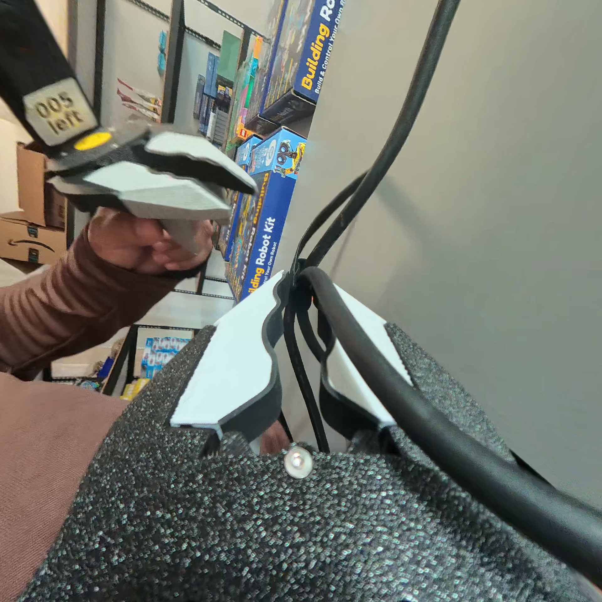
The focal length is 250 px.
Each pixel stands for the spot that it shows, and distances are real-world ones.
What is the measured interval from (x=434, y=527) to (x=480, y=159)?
0.595 ft

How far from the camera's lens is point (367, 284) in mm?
223

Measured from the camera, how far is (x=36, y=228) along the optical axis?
214.0 cm

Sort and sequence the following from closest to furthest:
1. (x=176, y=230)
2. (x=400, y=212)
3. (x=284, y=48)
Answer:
1. (x=176, y=230)
2. (x=400, y=212)
3. (x=284, y=48)

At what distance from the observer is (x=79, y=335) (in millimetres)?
329

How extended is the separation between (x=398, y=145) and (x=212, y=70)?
10.556 feet

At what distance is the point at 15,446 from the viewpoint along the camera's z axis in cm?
19.3

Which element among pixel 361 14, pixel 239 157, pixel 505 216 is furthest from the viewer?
pixel 239 157

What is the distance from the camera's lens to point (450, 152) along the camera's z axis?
16.7 centimetres

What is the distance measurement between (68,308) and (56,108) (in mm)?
209

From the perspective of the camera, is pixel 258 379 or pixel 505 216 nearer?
pixel 258 379

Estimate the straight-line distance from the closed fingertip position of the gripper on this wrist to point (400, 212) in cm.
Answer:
10.8

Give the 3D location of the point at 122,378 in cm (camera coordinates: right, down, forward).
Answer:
(-134.2, 58.1, 189.9)

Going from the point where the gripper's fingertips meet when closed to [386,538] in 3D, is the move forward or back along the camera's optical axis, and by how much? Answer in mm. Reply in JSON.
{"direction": "back", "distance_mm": 111}

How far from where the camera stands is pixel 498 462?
45 mm

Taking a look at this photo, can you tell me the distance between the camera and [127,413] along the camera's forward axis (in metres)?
0.07

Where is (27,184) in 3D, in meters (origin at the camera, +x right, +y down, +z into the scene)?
(-2.269, -0.964, 2.095)

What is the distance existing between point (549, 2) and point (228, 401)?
23.8 cm

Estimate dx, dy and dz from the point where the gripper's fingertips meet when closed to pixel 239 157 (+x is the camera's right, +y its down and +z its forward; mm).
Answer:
(-180, -405, 585)

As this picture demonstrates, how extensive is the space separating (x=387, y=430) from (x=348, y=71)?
392 millimetres

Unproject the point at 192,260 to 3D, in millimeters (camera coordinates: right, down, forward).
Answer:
(-101, -38, 235)

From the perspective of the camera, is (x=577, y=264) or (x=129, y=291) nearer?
(x=577, y=264)

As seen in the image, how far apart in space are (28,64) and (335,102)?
11.59 inches

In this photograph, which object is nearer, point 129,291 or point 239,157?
point 129,291

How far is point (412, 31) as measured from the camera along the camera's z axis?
0.704 ft

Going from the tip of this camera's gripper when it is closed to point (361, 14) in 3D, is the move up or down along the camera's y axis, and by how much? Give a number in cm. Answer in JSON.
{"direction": "up", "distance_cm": 32.1}

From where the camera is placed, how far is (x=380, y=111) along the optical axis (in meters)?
0.24
